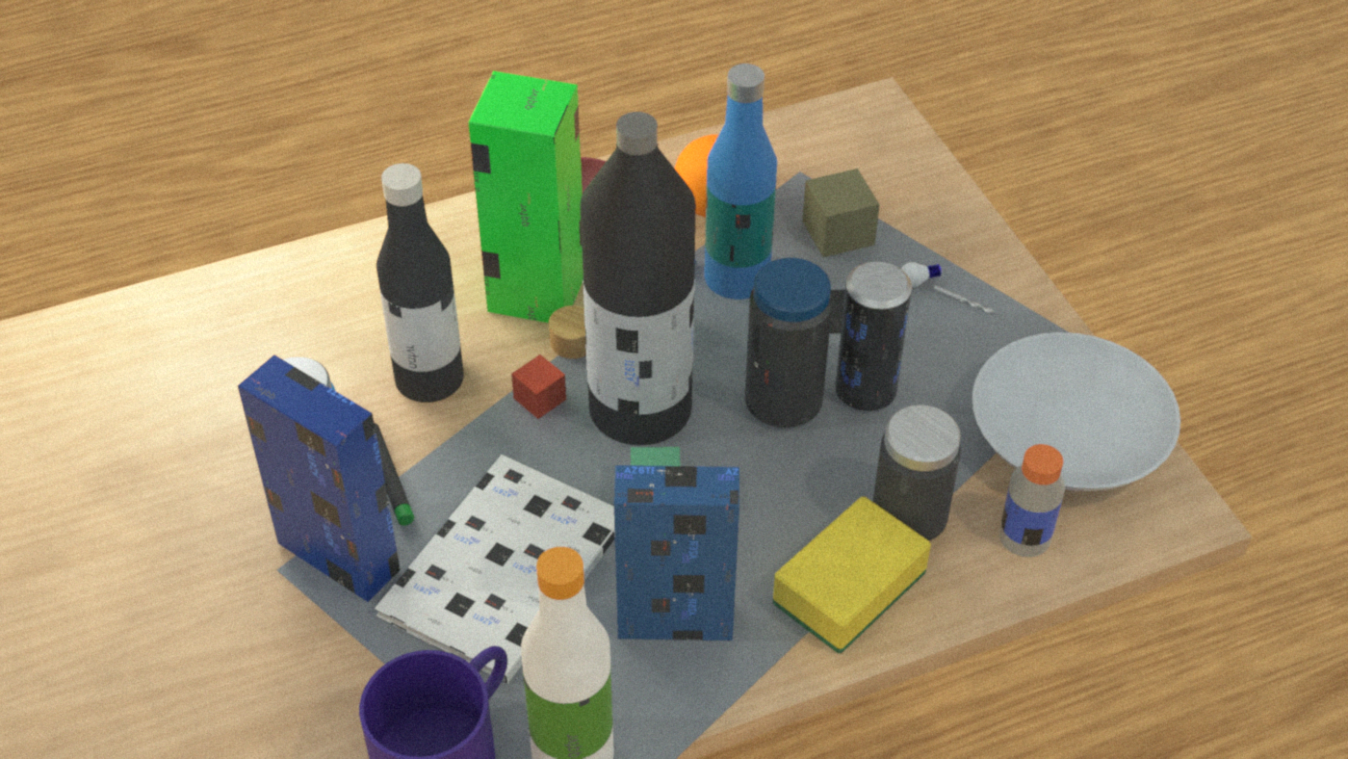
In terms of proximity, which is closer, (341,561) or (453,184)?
(341,561)

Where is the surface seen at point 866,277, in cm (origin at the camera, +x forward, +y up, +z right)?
(148.8, 8.2, 15.5)

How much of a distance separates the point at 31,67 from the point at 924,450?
6.439ft

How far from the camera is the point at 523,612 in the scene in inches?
55.84

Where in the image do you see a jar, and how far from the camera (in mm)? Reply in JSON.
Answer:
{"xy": [919, 468], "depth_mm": 1403}

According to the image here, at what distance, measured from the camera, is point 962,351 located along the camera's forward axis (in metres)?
1.617

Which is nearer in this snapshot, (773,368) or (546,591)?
(546,591)

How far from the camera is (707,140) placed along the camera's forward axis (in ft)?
5.557

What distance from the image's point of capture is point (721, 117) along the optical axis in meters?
2.798

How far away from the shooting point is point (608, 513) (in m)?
1.482

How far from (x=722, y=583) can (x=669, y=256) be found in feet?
0.811

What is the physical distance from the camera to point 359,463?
1.331 meters

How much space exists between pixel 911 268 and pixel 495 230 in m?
0.375

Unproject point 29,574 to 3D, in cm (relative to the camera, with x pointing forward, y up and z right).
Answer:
(145.4, -15.3, -50.7)

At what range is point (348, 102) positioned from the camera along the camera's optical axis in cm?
281.6

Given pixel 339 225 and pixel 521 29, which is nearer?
pixel 339 225

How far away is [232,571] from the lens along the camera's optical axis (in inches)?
57.34

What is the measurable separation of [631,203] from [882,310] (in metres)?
0.239
